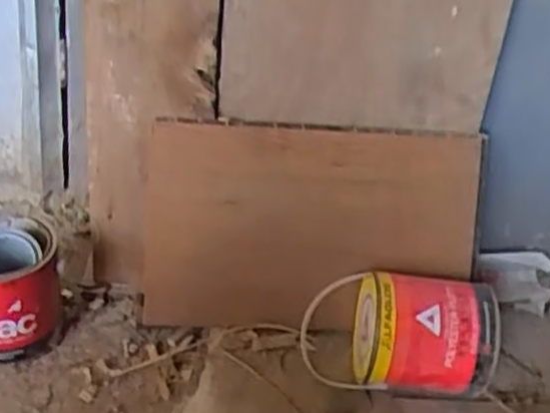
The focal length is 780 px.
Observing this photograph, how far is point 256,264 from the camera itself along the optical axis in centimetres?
110.3

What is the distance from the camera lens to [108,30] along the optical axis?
101.9 cm

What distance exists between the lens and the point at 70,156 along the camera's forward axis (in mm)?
1319

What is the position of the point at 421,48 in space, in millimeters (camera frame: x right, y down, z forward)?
(200, -216, 1068)

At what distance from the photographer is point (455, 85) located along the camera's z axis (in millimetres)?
1111

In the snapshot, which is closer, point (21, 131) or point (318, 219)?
point (318, 219)

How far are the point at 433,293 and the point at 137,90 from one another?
0.48 metres

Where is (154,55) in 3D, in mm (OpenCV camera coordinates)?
(-162, -204, 1045)

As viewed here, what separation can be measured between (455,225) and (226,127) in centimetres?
35.9

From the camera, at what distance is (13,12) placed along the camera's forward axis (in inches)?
47.95

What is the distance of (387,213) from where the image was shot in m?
1.11

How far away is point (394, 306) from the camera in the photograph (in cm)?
98.8

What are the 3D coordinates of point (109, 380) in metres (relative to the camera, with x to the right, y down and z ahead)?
(-0.227, 0.239, 1.061)

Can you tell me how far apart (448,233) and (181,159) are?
1.310 ft

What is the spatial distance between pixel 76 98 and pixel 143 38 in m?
0.28

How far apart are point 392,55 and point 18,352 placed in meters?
0.67

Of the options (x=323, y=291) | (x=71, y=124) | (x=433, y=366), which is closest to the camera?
(x=433, y=366)

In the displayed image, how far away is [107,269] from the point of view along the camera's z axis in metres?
1.17

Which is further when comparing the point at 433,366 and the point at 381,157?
the point at 381,157

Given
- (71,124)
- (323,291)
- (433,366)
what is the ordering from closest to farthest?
(433,366), (323,291), (71,124)

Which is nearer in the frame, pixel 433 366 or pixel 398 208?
pixel 433 366

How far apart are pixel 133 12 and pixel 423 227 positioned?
505 millimetres

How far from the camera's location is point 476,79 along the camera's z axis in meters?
1.07
